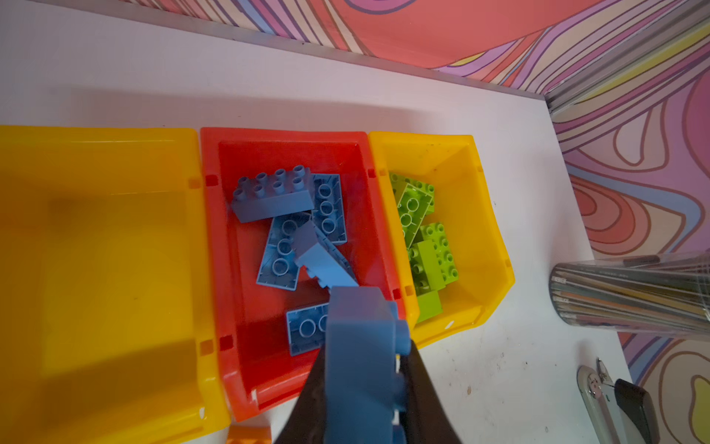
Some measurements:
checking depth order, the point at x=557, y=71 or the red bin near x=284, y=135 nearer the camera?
That's the red bin near x=284, y=135.
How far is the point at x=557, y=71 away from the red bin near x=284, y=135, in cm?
I'd say 53.8 cm.
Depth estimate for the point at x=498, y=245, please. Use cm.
That's 23.4 cm.
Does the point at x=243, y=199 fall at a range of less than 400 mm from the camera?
yep
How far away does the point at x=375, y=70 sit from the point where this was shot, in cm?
It's about 33.3 cm away.
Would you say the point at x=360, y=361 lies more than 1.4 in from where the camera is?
yep
